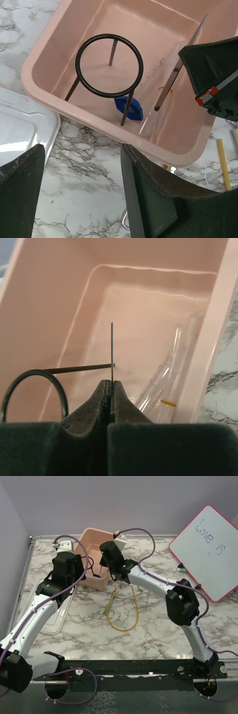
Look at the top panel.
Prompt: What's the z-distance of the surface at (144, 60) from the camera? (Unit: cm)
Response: The depth is 40.7 cm.

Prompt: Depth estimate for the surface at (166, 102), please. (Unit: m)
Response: I'd estimate 0.366 m.

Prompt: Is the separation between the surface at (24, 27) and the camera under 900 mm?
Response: yes

